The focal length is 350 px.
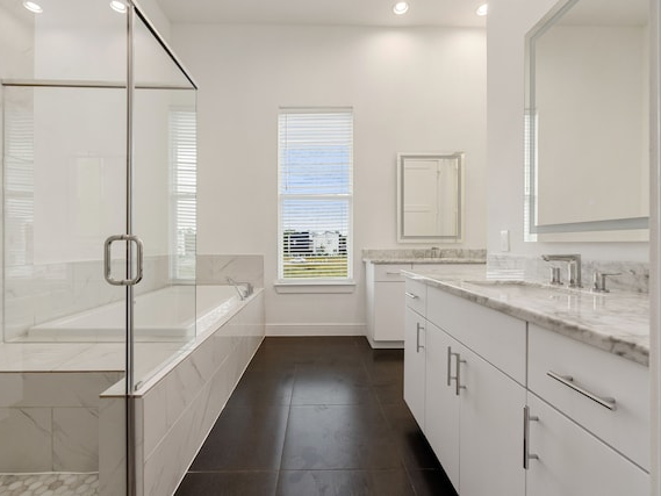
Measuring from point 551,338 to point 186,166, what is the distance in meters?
2.23

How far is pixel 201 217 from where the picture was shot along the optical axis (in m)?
3.77

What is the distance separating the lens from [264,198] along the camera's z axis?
3.79 metres

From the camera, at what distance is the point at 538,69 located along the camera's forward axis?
1648 mm

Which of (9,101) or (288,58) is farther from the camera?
(288,58)

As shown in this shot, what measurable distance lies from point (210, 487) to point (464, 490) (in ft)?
3.21

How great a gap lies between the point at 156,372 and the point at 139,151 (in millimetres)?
923

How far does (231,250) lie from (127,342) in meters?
2.47

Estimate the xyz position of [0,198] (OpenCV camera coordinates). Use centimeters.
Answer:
(-168, -25, 176)

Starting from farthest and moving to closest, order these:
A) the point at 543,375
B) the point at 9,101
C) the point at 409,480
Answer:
the point at 9,101 > the point at 409,480 > the point at 543,375

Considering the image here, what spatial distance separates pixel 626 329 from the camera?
2.11ft

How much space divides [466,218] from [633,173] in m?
2.67

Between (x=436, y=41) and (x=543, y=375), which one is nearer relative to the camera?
(x=543, y=375)

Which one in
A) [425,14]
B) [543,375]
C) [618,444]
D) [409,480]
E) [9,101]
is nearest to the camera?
[618,444]

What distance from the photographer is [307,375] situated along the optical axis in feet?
8.74

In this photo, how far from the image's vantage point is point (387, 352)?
327 centimetres

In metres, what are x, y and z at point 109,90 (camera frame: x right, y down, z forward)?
(-1.11, -0.79, 1.75)

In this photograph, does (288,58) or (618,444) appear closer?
(618,444)

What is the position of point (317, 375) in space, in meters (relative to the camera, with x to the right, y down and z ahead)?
(-0.10, 0.96, 2.67)

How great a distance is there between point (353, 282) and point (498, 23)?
2539 mm

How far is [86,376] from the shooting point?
4.45 ft

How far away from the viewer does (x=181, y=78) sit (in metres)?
1.95

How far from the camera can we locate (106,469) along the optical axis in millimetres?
1160
